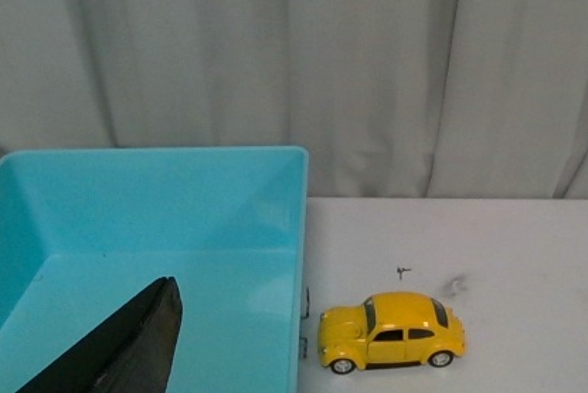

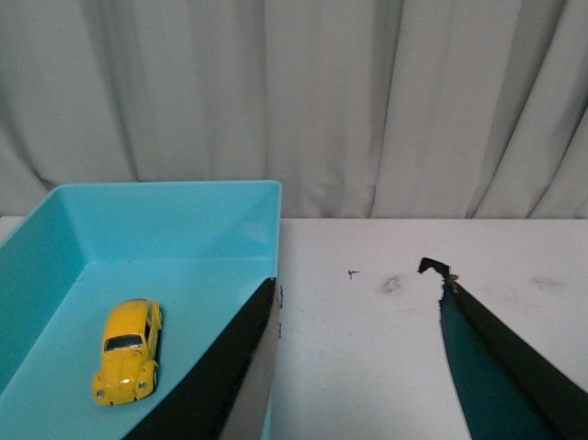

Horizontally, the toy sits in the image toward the left.
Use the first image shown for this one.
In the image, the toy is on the right.
